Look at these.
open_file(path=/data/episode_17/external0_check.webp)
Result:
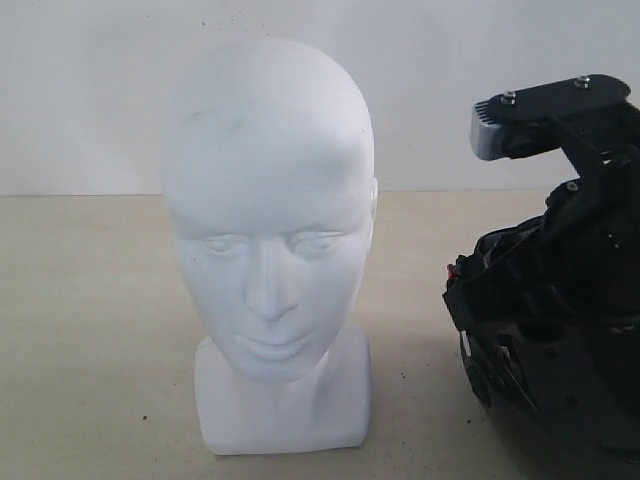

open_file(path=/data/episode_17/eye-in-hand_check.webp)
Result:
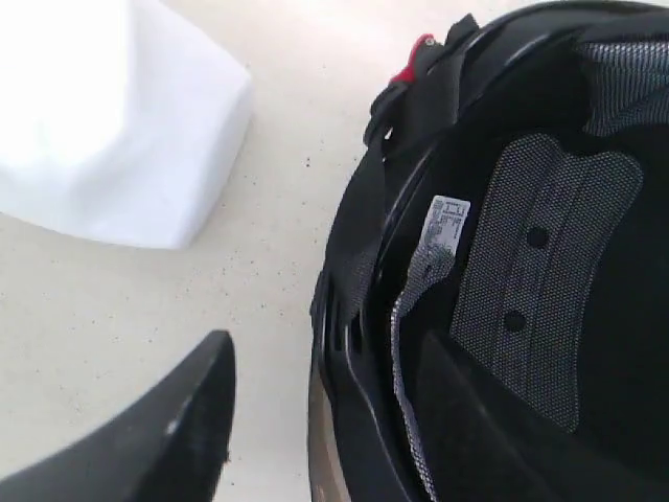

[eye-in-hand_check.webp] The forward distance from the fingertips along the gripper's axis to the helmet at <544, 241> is 0.18 meters.
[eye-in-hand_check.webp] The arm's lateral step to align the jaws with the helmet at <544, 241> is 0.13 meters right.
